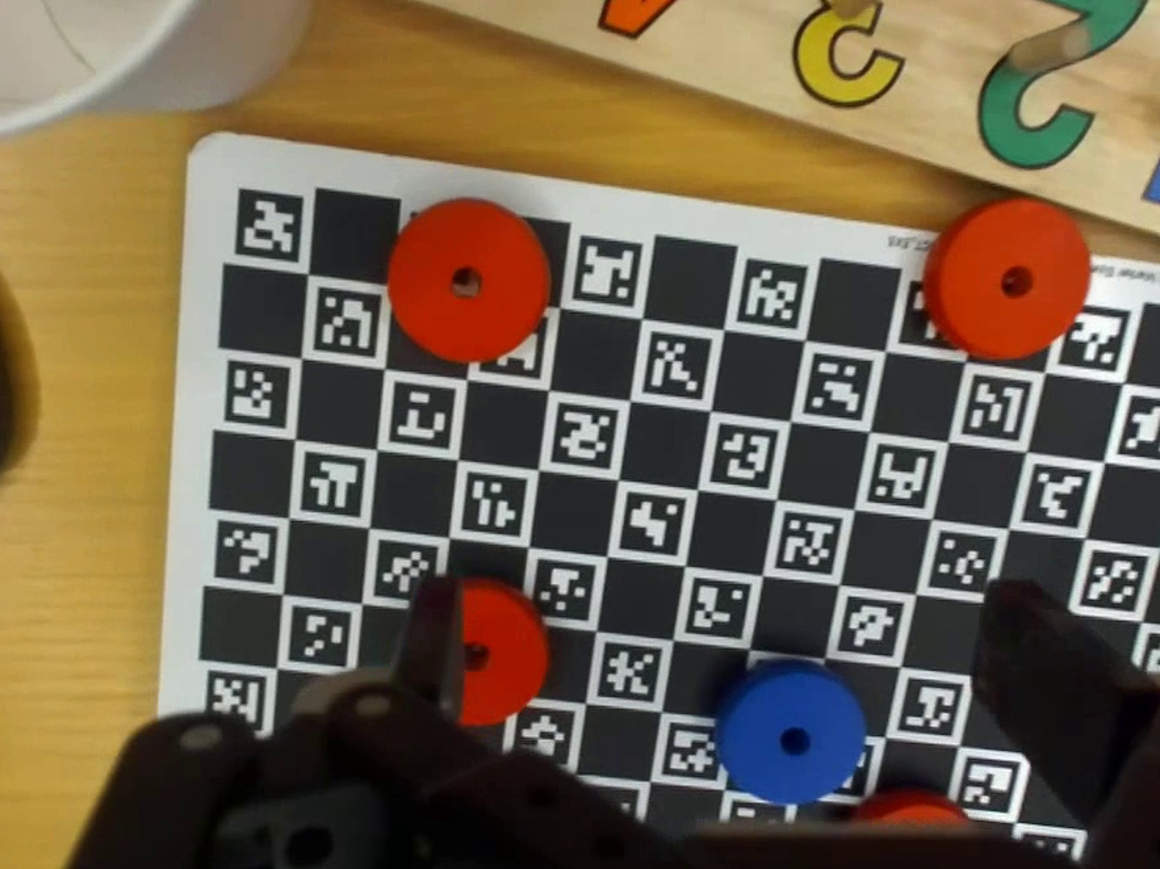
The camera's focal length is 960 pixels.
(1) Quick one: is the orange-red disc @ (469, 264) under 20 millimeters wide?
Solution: No.
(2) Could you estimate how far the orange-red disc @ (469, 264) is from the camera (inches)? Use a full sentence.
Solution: The camera is separated from the orange-red disc @ (469, 264) by 8.6 inches.
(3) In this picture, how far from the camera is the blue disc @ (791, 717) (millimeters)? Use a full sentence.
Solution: In this image, the depth of the blue disc @ (791, 717) is roughly 242 millimeters.
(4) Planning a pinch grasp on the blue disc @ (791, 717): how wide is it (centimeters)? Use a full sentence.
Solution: Width-wise, the blue disc @ (791, 717) comes in at 3.8 centimeters.
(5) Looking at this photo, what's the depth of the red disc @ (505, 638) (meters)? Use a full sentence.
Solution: The red disc @ (505, 638) sits 0.236 meters from the camera.
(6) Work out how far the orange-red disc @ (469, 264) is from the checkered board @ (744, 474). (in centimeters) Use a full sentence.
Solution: The distance separating the orange-red disc @ (469, 264) and the checkered board @ (744, 474) is roughly 8.5 centimeters.
